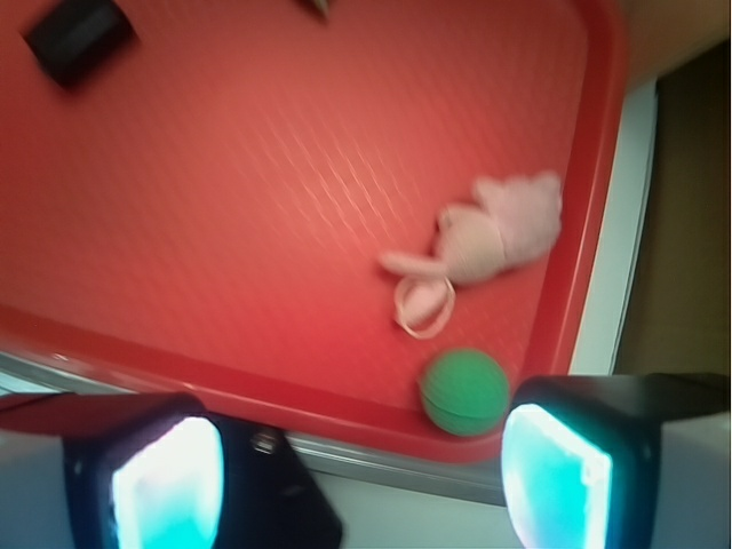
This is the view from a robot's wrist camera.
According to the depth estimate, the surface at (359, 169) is 0.20 meters from the camera.
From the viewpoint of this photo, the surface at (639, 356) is 0.20 meters away.
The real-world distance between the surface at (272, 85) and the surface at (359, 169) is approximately 0.06 meters.
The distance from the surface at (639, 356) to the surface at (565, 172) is 0.11 meters.
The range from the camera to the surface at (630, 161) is 0.22 meters.
